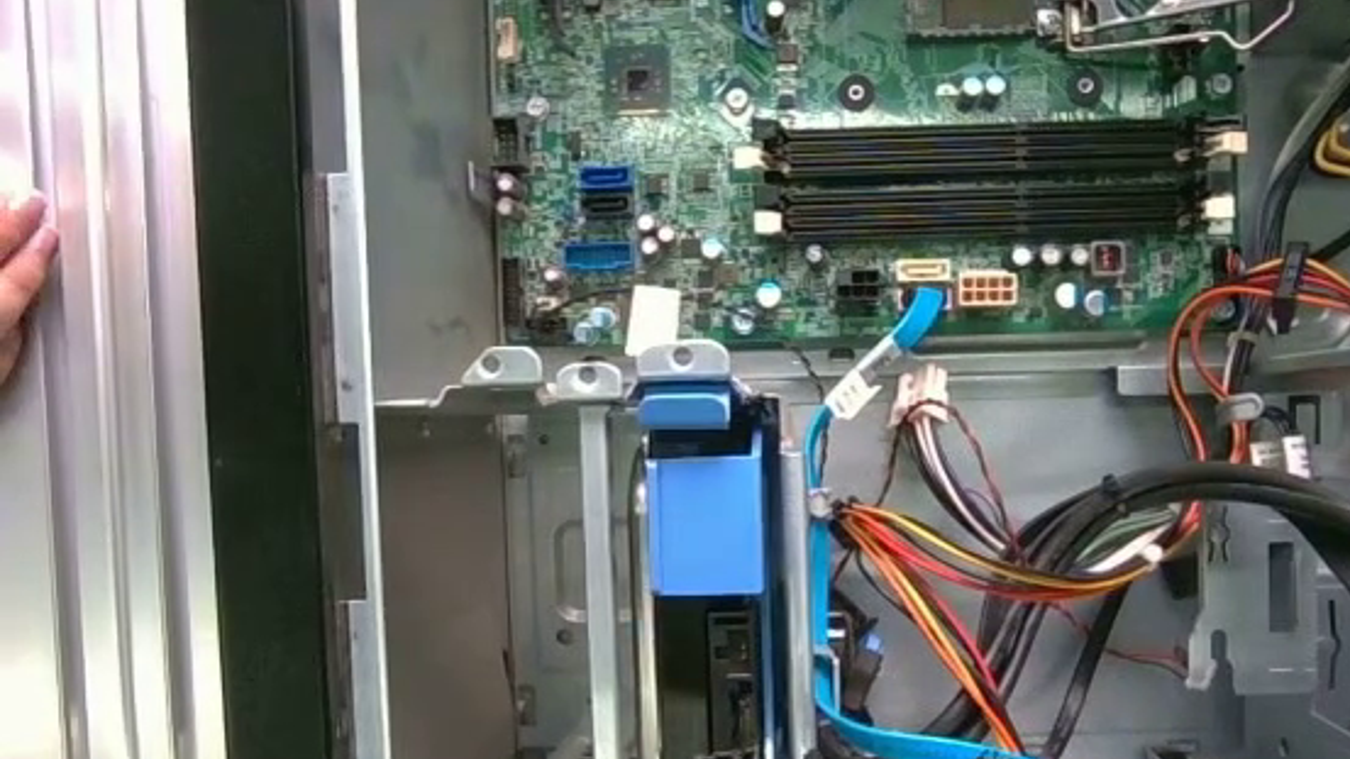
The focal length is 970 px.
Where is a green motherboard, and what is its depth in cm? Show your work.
Pixel: (789, 101)
Endpoints: (494, 102), (1238, 102)
Size in pixels = 1238 − 494 = 744 px
True size ≈ 24.5 cm
Depth = focal length × true size ÷ size in pixels = 970 × 24.5 ÷ 744 = 31.9 cm
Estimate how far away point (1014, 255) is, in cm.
30.9
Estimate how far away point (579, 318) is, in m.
0.32
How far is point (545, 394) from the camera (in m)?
0.19
